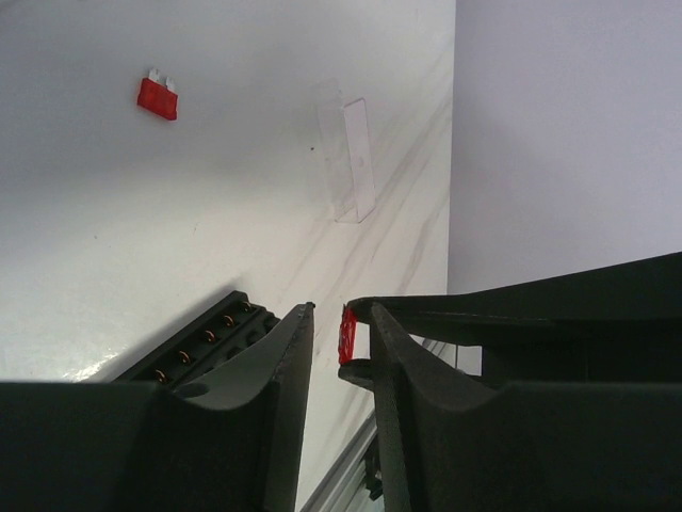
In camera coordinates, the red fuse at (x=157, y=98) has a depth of 19cm.
